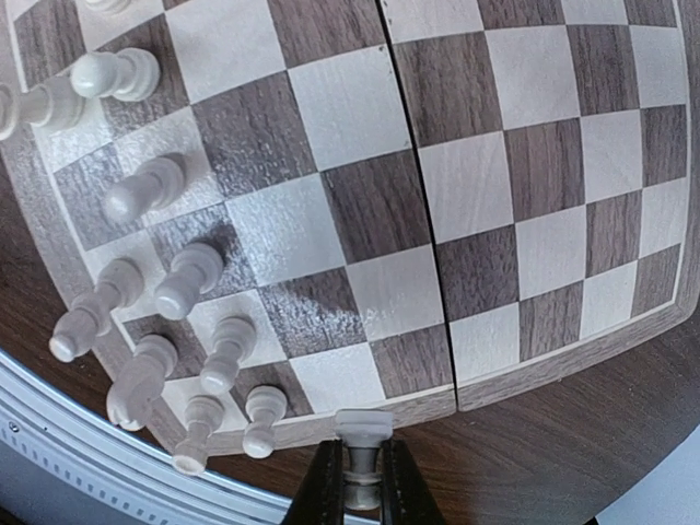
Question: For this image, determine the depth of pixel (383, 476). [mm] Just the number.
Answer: 78

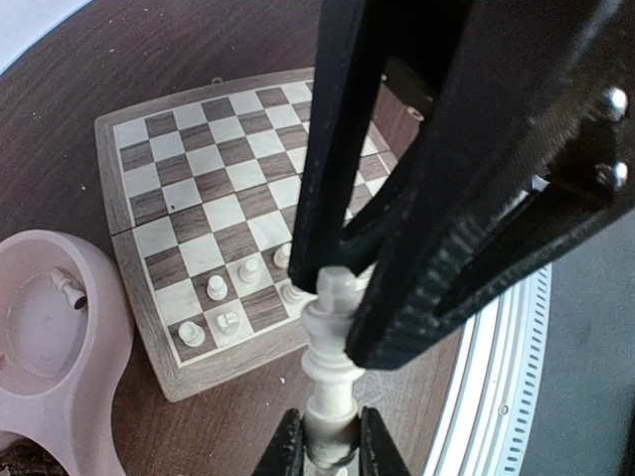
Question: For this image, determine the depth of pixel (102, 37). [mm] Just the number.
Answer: 368

